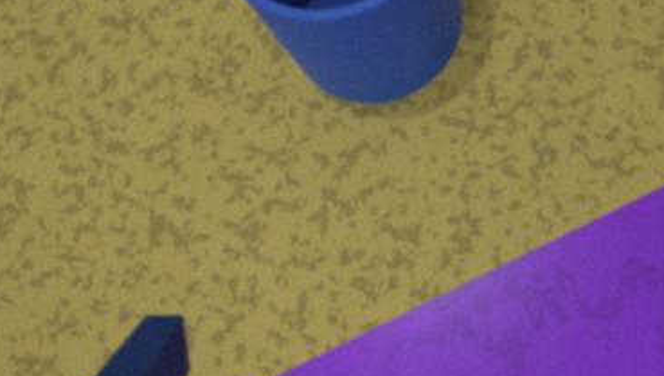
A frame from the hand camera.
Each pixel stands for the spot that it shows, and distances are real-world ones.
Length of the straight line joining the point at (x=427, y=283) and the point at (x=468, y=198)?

3.3 cm

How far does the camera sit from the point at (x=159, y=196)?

29.1 cm

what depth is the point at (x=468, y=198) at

26.2 cm

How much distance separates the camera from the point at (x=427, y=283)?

26.1 cm

